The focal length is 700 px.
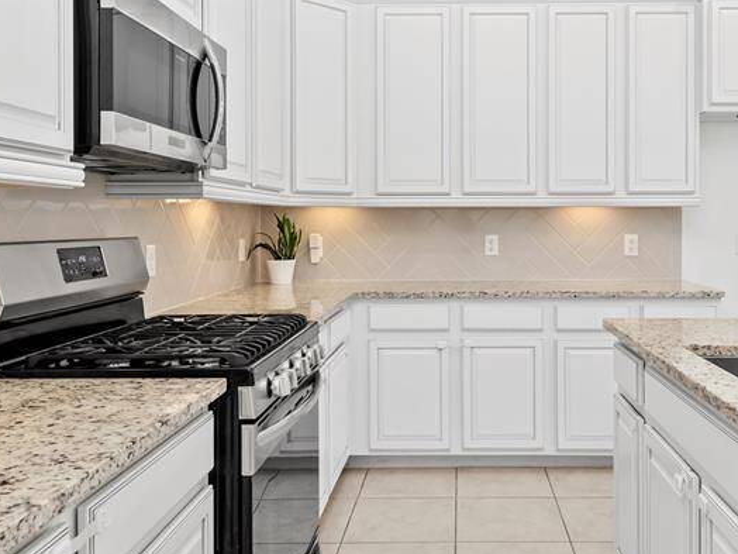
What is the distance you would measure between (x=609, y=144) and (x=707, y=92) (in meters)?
0.58

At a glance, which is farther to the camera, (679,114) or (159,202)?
(679,114)

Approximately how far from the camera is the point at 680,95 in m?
3.50

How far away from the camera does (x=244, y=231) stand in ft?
12.5

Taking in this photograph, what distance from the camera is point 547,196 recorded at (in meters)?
3.66

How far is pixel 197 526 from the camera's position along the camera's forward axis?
5.14 feet

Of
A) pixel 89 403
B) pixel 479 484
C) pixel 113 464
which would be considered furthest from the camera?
pixel 479 484

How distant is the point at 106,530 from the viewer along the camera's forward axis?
116cm

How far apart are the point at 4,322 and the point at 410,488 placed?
7.10ft

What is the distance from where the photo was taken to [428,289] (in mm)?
3649

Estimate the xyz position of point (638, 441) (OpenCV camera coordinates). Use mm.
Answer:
(790, 478, 1995)

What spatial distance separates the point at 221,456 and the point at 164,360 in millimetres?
266

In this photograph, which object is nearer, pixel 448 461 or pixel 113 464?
pixel 113 464

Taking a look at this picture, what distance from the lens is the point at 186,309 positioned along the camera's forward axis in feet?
9.65

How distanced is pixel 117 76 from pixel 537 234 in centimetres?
278

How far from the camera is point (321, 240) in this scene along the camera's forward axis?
4.09 metres

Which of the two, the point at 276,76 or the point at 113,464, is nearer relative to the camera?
the point at 113,464

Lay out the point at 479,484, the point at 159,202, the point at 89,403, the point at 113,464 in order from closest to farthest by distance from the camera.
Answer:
the point at 113,464 → the point at 89,403 → the point at 159,202 → the point at 479,484

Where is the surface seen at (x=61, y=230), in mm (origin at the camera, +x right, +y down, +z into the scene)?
(-865, -142, 2124)

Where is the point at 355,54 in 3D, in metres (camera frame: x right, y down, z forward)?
(-0.06, -1.21, 3.72)

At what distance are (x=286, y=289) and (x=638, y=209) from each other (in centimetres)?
203

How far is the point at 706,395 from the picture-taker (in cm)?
136

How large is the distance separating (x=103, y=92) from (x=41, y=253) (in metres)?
0.51
